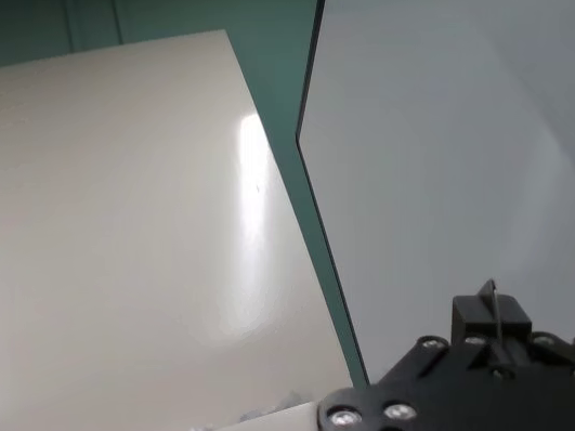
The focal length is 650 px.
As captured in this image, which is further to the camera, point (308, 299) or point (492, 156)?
point (308, 299)

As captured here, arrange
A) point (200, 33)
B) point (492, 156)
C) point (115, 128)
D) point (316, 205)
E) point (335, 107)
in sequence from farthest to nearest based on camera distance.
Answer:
point (200, 33), point (115, 128), point (316, 205), point (335, 107), point (492, 156)

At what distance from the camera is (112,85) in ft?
6.139

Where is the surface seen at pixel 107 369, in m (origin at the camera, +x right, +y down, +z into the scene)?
(-0.362, 0.312, 1.357)

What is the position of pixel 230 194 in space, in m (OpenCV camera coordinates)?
(-0.144, -0.053, 1.648)

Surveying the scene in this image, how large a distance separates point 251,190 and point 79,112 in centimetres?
53.8

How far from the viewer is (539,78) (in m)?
0.358

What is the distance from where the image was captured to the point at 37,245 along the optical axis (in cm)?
154.3

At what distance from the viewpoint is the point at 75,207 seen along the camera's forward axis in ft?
5.284

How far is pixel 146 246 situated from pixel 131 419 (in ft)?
1.341

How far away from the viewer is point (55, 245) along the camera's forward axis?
154.3 centimetres

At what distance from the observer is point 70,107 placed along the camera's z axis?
1.814 m

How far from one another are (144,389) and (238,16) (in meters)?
1.262

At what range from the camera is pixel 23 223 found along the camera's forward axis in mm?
1581

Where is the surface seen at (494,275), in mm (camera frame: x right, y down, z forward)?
(149, 43, 468)

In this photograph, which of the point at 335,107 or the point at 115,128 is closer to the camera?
the point at 335,107

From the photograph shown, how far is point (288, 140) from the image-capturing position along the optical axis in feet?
6.446

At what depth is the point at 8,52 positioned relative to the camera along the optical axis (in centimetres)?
196.3

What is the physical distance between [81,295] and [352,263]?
0.792 metres

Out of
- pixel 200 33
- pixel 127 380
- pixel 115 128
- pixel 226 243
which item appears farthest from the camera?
pixel 200 33

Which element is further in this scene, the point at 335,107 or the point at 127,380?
the point at 127,380

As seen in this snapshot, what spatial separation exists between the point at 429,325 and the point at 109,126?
1.343m

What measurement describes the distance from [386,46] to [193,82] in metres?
1.372
